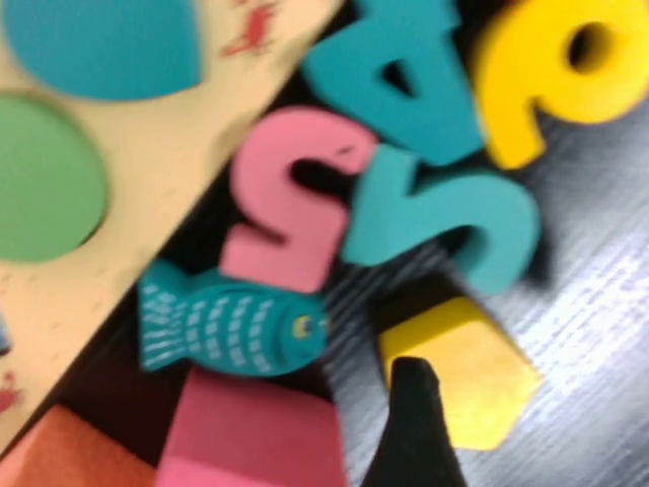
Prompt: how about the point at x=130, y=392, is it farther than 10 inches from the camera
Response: No.

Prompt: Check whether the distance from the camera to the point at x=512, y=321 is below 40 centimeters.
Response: Yes.

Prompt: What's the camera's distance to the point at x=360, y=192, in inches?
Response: ~4.9 inches.

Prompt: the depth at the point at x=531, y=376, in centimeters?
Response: ~13.9 centimeters.

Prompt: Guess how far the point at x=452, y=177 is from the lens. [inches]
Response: ~4.9 inches.

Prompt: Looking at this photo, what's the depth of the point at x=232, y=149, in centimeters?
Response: ~12.4 centimeters.

